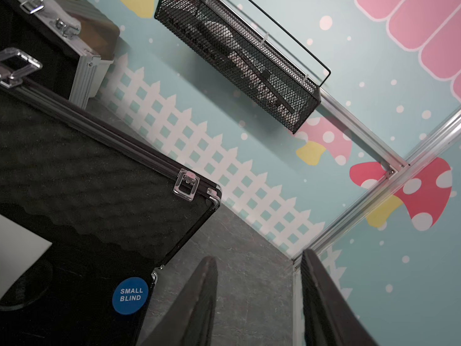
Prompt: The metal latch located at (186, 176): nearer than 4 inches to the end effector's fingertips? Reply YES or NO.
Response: NO

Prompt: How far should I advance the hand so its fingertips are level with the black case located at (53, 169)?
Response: Around 15.6 centimeters

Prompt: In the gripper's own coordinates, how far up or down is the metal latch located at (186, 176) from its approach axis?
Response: 5.3 centimeters down

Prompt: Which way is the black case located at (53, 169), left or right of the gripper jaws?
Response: Left

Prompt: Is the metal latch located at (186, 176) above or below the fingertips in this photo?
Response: Above

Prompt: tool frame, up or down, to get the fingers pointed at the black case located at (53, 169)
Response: Down

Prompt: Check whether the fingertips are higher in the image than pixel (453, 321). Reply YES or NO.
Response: YES

